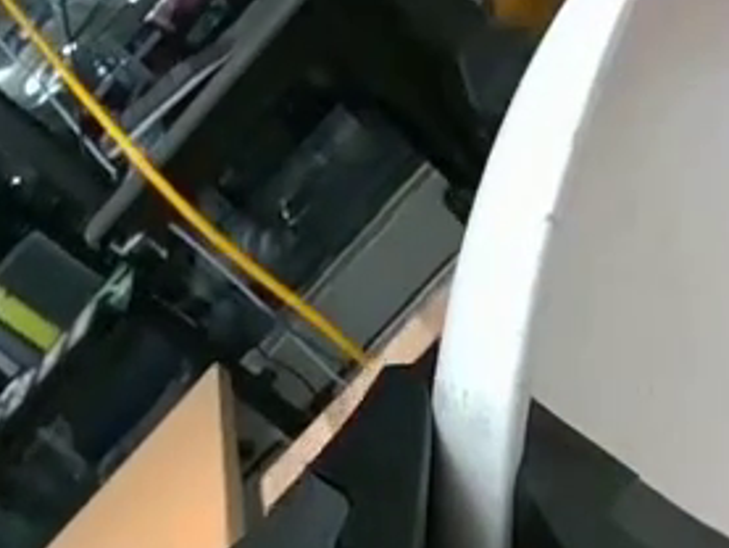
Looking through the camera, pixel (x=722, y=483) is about 6.4 in away.
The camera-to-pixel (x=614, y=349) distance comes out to 5.6 in.
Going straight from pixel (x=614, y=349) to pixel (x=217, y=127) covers 33.0 in.
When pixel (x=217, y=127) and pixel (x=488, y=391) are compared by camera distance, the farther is pixel (x=217, y=127).
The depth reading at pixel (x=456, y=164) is 39.7 in.
